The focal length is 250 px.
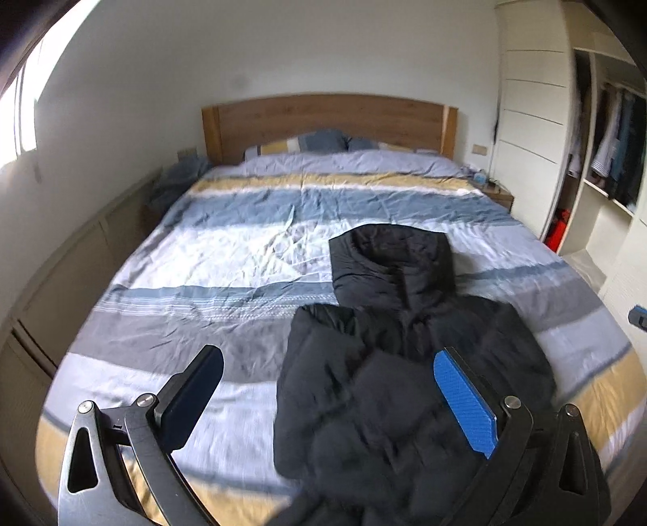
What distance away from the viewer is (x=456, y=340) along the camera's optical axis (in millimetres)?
405

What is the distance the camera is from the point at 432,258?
1.758ft

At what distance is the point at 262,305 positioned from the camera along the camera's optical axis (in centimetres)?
53.7

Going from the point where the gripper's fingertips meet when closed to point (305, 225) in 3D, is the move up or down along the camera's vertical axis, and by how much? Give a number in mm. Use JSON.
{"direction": "up", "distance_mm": 205}

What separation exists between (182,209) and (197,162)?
65.6 centimetres

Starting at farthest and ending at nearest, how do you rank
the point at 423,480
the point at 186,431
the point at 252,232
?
the point at 252,232, the point at 423,480, the point at 186,431

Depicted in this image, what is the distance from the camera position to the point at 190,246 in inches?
28.75

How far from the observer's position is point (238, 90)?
1.272 metres

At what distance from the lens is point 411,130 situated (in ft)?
5.002

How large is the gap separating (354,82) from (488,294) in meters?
1.590

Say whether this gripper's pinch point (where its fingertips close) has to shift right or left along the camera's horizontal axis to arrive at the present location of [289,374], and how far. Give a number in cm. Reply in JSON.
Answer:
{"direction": "left", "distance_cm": 5.4}

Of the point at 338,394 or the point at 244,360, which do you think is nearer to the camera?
the point at 338,394

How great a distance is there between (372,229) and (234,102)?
4.738 feet

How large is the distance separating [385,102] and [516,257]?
1371 millimetres

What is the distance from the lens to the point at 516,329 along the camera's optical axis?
14.00 inches

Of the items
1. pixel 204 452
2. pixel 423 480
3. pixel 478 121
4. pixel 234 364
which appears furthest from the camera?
pixel 478 121

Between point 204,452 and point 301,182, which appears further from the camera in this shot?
point 301,182

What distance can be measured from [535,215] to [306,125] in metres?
1.788

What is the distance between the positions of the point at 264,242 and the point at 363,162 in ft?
3.005

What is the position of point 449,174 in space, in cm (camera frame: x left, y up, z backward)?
(-75.7, 63.3, -133.5)

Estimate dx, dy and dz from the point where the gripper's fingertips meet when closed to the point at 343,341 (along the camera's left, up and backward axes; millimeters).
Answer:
(-22, -55, -206)

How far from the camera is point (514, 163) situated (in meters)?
1.450

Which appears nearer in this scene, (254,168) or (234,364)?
(234,364)

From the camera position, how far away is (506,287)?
0.567m

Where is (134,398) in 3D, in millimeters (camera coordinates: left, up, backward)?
(363, -228, -318)

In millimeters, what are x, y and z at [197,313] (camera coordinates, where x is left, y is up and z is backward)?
(296, -84, -505)

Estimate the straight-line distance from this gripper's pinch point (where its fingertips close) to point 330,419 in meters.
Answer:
0.194
